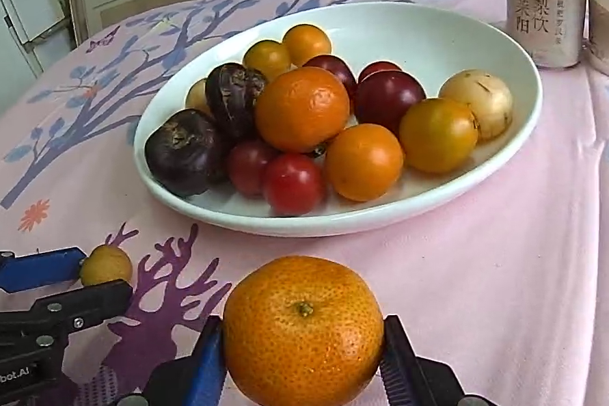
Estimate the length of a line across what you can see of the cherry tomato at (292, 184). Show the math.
Actual size: about 2.8 cm
Endpoints: (263, 184), (324, 184)
Size in pixels = 324 - 263 = 61 px
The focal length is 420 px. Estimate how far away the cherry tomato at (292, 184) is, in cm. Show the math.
Distance = focal length * actual size / size in pixels = 420 * 2.8 / 61 = 19.3 cm
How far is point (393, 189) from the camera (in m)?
0.207
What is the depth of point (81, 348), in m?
0.187
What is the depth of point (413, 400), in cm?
8.3
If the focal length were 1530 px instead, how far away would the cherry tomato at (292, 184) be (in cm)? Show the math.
Distance = focal length * actual size / size in pixels = 1530 * 2.8 / 61 = 70.2 cm
